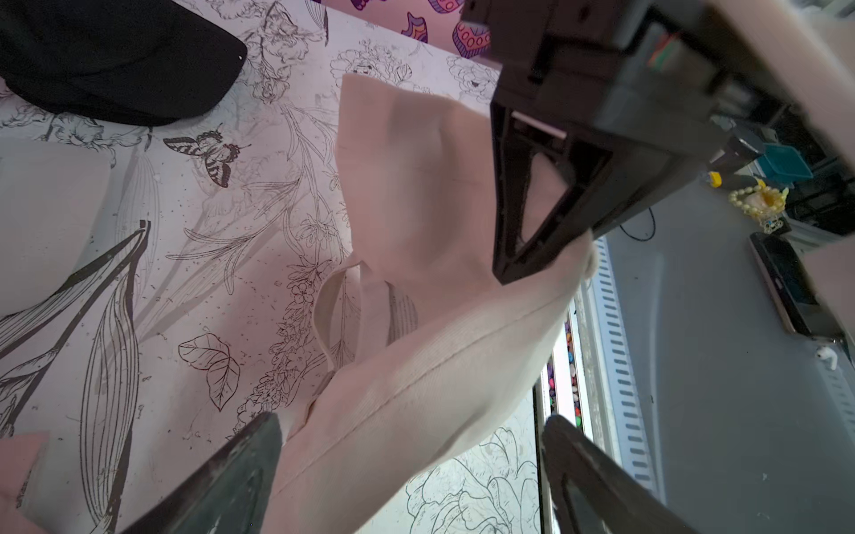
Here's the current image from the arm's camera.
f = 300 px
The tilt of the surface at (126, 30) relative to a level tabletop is 79°.
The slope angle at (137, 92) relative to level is 22°.
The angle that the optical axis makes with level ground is 60°.
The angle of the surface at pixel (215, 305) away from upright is 90°.
